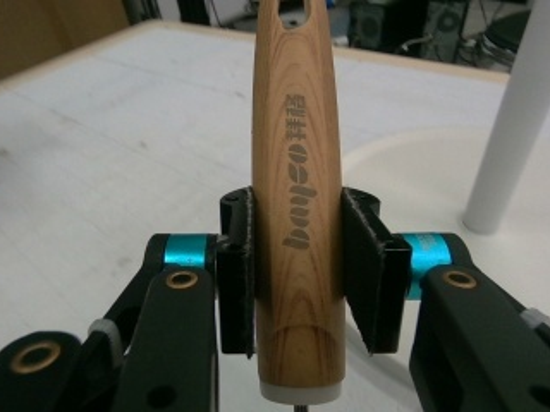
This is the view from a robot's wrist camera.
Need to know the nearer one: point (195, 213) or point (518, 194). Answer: point (518, 194)
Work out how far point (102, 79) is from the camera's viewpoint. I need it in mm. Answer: 488
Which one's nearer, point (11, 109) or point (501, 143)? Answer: point (501, 143)
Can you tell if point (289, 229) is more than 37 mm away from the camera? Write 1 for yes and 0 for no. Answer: 1
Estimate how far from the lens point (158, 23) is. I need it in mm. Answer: 661
